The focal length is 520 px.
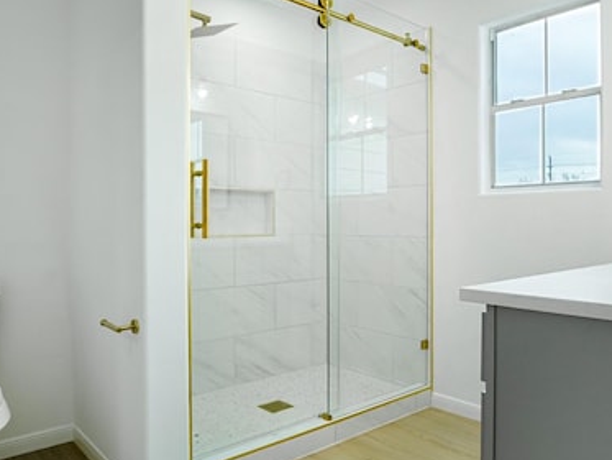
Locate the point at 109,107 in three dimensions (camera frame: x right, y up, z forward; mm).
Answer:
(-803, 502, 2142)

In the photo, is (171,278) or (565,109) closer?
(171,278)

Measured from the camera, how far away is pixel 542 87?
260 centimetres

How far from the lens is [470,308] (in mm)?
2847

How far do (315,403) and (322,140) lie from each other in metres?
1.31

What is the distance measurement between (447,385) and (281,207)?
140cm

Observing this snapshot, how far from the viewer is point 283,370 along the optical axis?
103 inches

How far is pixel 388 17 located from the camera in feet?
9.38

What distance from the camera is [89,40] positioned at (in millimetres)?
2326

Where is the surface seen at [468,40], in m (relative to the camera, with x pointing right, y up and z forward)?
(0.89, 1.04, 2.80)

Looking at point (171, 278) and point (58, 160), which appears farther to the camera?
point (58, 160)

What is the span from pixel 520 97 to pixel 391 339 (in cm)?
147

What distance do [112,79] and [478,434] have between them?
2359 mm

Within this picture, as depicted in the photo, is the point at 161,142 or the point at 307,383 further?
the point at 307,383

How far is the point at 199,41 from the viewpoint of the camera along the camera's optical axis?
2136 mm

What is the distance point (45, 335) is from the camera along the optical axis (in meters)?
2.56

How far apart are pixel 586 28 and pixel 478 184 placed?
2.96 feet

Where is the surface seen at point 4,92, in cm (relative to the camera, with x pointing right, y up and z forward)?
(-138, 63, 242)

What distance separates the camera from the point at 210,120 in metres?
2.26

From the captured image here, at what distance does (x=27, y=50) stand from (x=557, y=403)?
259cm

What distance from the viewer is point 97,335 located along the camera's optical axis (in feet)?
7.53
